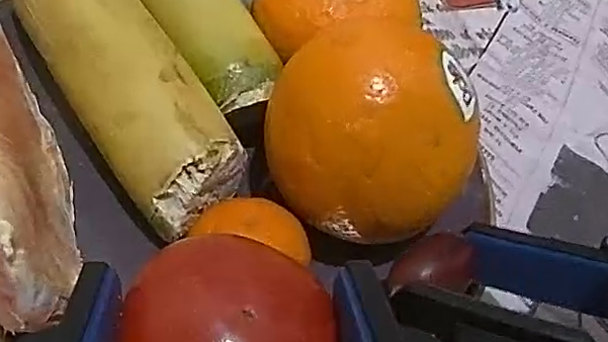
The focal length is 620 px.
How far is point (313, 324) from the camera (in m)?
0.109
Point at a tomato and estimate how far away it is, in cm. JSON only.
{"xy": [229, 337], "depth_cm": 10.3}
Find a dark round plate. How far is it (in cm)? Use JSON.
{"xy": [110, 233], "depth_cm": 18.3}
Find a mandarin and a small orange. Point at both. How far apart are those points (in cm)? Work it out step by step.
Mandarin: at (257, 219), depth: about 16.5 cm
Small orange: at (369, 113), depth: about 16.1 cm
Gap in the image plane: about 4.1 cm
Depth gap = 16.5 - 16.1 = 0.4 cm
Straight-line distance = sqrt(gap in the image plane^2 + depth gap^2) = sqrt(4.1^2 + 0.4^2) = 4.1 cm
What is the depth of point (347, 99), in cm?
16.2
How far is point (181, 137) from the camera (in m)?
0.170
